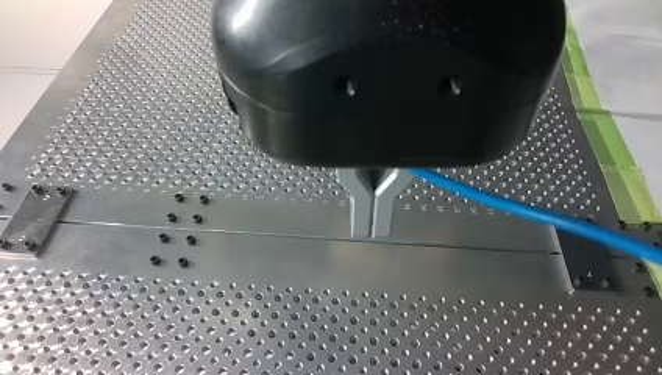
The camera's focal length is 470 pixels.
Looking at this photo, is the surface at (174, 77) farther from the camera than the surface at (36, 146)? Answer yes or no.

yes

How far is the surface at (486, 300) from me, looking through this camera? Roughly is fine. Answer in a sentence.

Along the camera's viewing axis, the surface at (486, 300) is 49 cm out.

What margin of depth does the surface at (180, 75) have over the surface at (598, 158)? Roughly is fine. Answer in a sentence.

The surface at (180, 75) is farther from the camera than the surface at (598, 158) by 10 cm.

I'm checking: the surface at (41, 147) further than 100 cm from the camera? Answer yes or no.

no

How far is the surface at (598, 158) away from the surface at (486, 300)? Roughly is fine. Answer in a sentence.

The direct distance between the surface at (598, 158) and the surface at (486, 300) works out to 29 cm.

